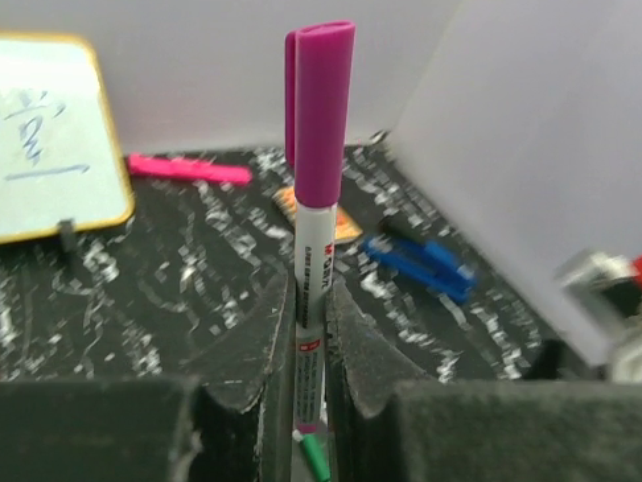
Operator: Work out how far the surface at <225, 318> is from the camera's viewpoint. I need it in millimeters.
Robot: approx. 528 mm
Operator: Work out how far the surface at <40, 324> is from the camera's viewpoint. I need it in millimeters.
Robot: approx. 450 mm
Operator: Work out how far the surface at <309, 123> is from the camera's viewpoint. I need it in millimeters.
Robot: approx. 117 mm
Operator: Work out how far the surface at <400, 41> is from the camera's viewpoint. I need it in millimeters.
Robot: approx. 822 mm
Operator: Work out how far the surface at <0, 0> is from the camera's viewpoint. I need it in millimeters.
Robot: approx. 488 mm
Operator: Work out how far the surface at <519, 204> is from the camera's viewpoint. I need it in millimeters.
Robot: approx. 790 mm
